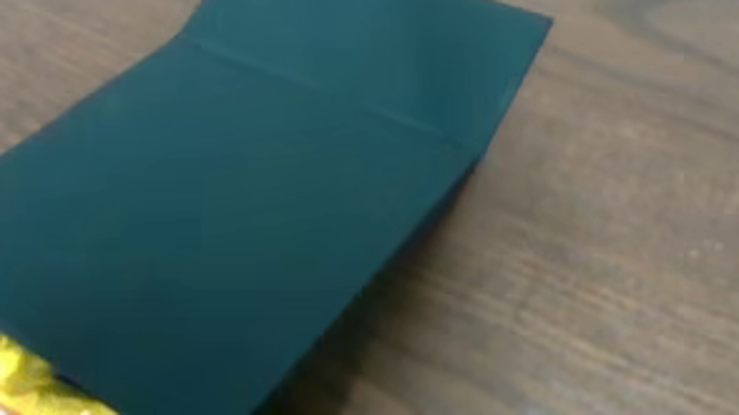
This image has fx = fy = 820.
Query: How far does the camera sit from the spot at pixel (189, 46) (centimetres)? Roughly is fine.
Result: 48 centimetres
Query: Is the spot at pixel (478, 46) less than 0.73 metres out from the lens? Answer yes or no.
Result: yes
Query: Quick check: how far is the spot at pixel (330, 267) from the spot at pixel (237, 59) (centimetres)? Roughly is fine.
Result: 17 centimetres
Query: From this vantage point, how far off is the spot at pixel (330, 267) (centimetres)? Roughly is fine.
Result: 35 centimetres
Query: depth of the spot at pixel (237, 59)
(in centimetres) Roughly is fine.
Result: 46 centimetres
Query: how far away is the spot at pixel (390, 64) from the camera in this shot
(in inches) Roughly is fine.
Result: 17 inches
